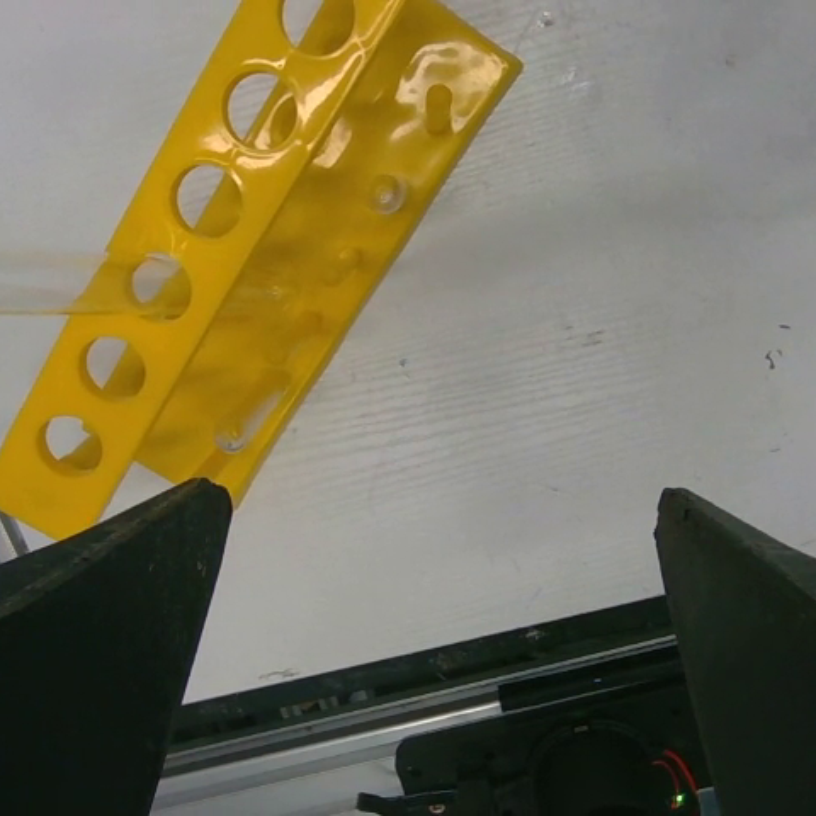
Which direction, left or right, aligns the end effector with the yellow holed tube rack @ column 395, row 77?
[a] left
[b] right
a
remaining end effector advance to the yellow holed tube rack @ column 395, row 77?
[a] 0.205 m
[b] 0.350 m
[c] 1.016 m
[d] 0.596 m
a
